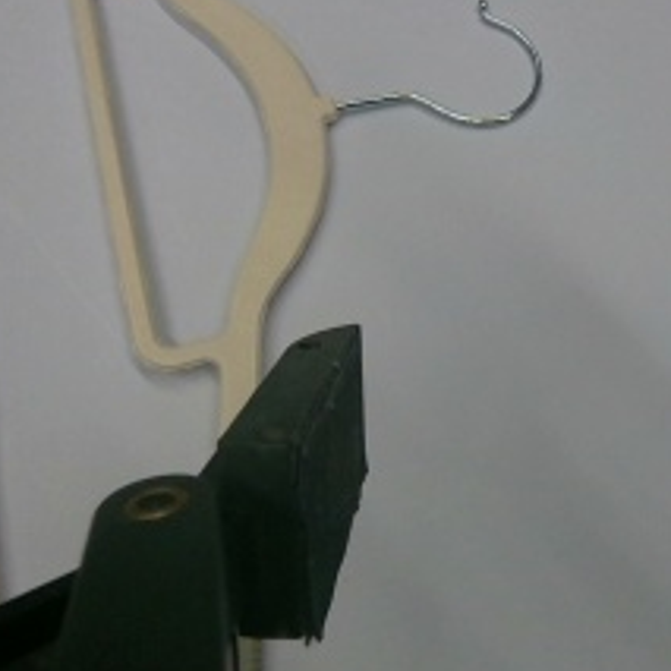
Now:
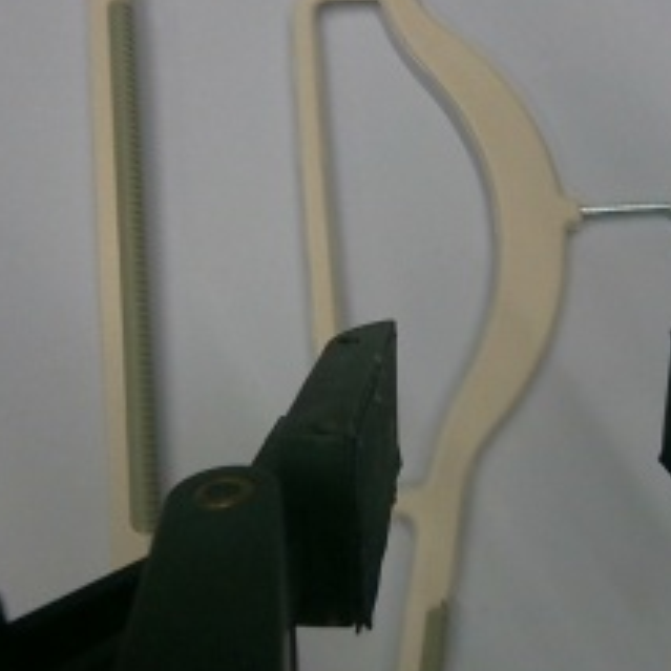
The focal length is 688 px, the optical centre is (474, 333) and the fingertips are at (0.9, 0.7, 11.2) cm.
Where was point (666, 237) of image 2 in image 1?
[411, 121]
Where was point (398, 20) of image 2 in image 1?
out of view
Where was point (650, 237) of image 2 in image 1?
[398, 122]
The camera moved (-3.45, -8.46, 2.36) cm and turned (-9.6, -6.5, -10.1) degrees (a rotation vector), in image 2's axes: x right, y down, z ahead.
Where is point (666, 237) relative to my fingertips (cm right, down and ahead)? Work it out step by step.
Match in image 1: (411, 121)
Lens distortion: small
With the camera's turn undone = (411, 121) rotated by (9.6, 6.5, 10.1) degrees = (539, -14)
Parallax in y = -14 − 237 = -251 px
Pixels from centre = -14 − 333 = -347 px
Depth = (focal length × move down − pixels from centre × move ahead) / parallax = (688 × (-8.46) − (-347) × 2.36) / (-251) = (-5820.48 − (-818.92)) / (-251) = -5001.56 / (-251) = 19.9 cm
Right of the camera = (x − centre x) × depth / focal length = (666 − 474) × 19.9 / 688 = 5.6 cm
Down from the camera = (y − centre y) × depth / focal length = (237 − 333) × 19.9 / 688 = -2.8 cm
Offset = (right, down, depth) − fingertips = (5.6, -2.8, 19.9) − (0.9, 0.7, 11.2) = (4.7, -3.5, 8.7) cm
Is that point where the fingertips would close? no
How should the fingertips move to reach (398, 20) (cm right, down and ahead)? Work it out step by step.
Match in image 1: out of view, so can't triangulate
Estimated depth ≈ 20.3 cm
Right of the camera = (x − centre x) × depth / focal length = (398 − 474) × 20.3 / 688 = -2.2 cm
Down from the camera = (y − centre y) × depth / focal length = (20 − 333) × 20.3 / 688 = -9.2 cm
Offset = (right, down, depth) − fingertips = (-2.2, -9.2, 20.3) − (0.9, 0.7, 11.2) = (-3.1, -9.9, 9.1) cm
Is that point where the fingertips would close? no
